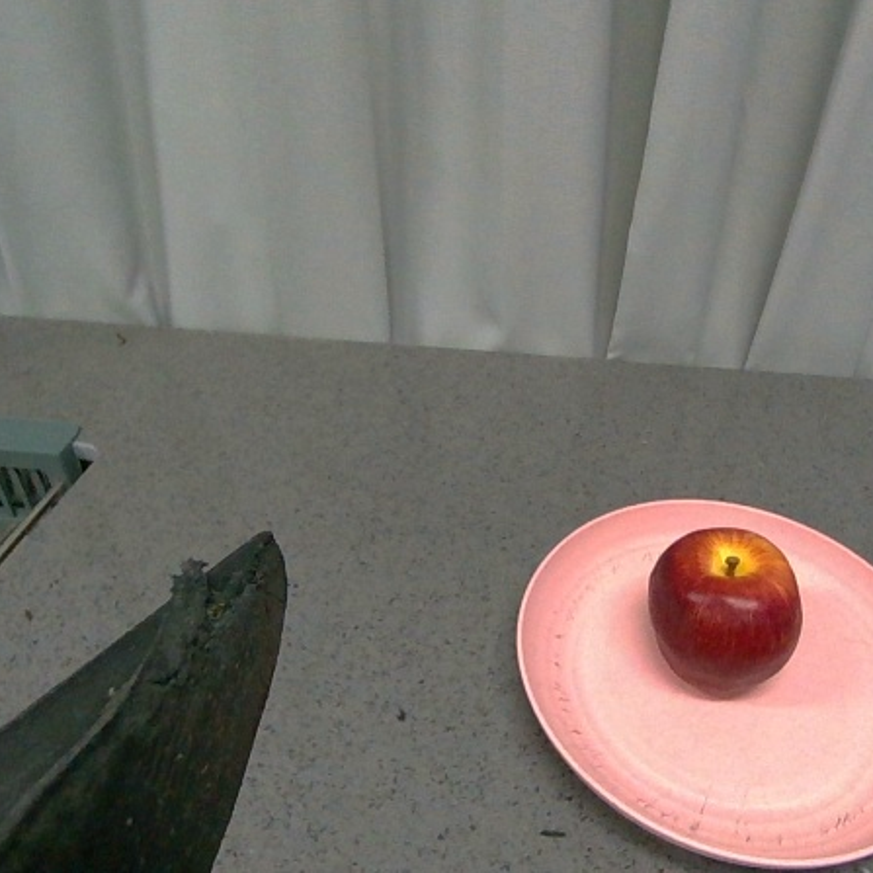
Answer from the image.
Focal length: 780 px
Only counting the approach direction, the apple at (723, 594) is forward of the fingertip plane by 204 millimeters.
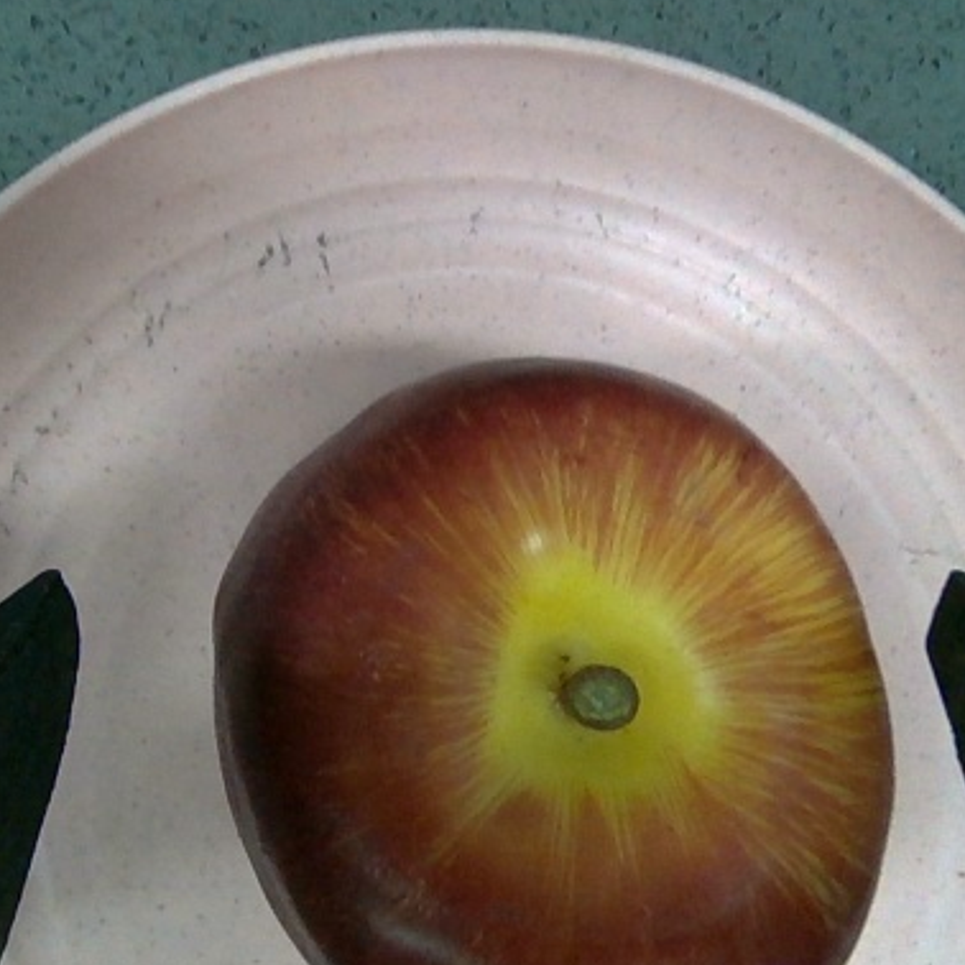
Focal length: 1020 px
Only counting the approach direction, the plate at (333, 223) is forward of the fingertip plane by 81 millimeters.
